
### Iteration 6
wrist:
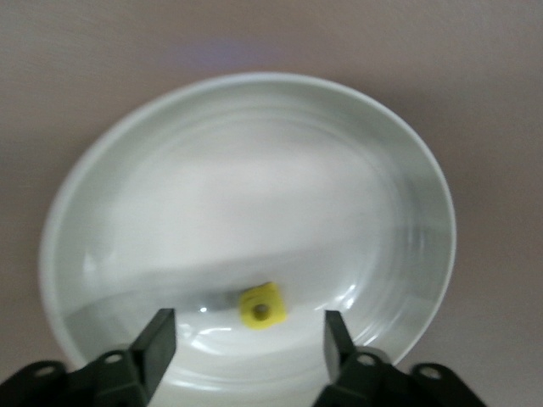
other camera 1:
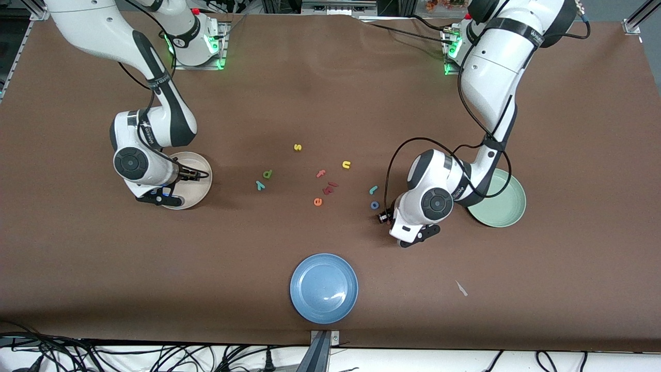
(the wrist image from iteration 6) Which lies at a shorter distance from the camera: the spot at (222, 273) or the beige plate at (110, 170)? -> The beige plate at (110, 170).

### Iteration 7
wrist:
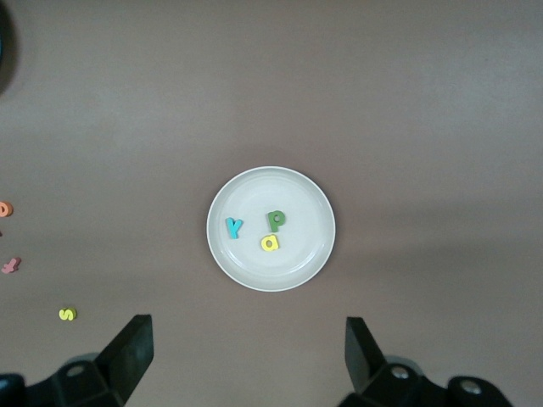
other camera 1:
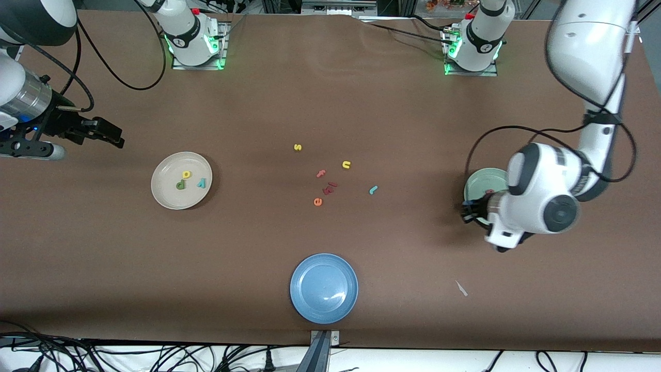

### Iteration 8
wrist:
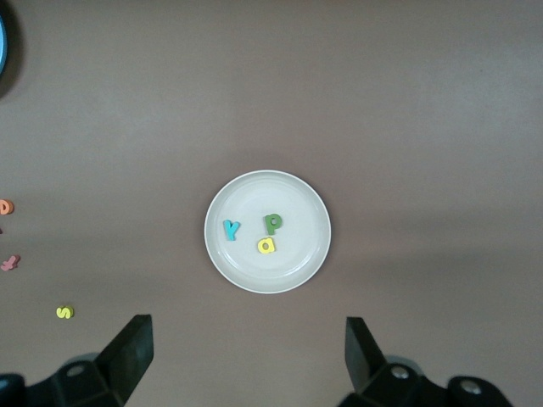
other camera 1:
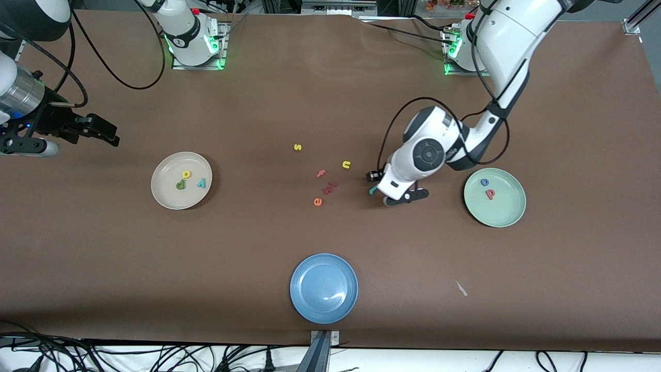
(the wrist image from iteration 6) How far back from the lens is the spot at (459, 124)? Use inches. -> 6.7 inches.
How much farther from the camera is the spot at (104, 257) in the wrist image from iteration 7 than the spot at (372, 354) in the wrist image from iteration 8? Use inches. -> 17.1 inches.
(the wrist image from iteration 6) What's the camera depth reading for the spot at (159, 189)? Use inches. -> 6.0 inches.
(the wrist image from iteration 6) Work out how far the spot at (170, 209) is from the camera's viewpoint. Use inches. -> 6.2 inches.
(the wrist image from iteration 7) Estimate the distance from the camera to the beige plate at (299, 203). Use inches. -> 20.2 inches.
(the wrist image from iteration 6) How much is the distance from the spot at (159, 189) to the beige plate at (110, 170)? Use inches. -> 0.9 inches.
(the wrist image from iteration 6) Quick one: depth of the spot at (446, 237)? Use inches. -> 6.6 inches.
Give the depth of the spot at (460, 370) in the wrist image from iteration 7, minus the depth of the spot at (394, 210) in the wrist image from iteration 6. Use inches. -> 14.9 inches.
